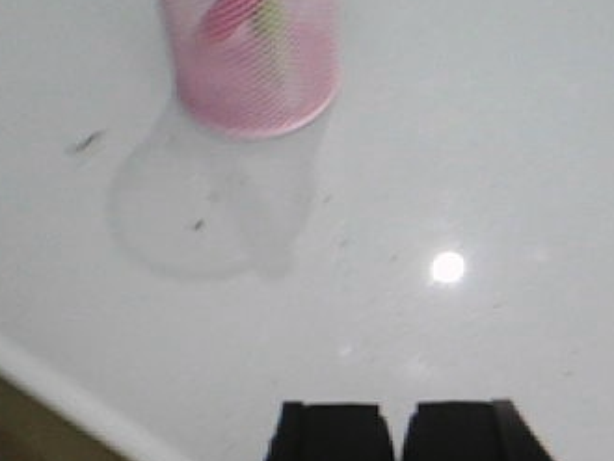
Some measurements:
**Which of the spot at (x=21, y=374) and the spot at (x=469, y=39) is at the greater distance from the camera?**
The spot at (x=469, y=39).

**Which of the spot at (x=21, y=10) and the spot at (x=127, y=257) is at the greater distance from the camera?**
The spot at (x=21, y=10).

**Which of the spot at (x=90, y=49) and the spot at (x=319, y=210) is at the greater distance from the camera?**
The spot at (x=90, y=49).

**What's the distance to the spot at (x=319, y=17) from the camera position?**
Approximately 40.5 cm.

